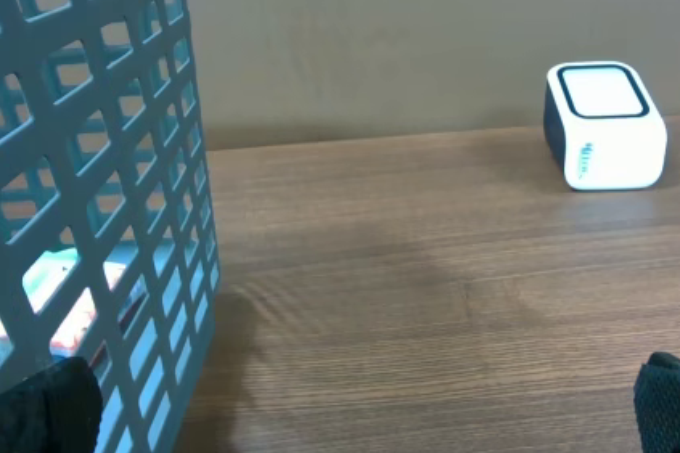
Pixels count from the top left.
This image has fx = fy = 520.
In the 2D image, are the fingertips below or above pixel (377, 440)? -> Above.
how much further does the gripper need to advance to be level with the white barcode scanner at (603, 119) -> 388 millimetres.
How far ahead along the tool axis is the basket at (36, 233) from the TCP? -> Approximately 60 millimetres.
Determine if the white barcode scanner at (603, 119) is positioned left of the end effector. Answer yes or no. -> no
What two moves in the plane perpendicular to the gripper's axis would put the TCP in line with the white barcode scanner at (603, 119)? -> Right by 211 millimetres, then down by 71 millimetres.
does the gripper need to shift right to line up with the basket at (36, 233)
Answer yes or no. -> no
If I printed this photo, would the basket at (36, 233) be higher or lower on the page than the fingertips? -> Higher.
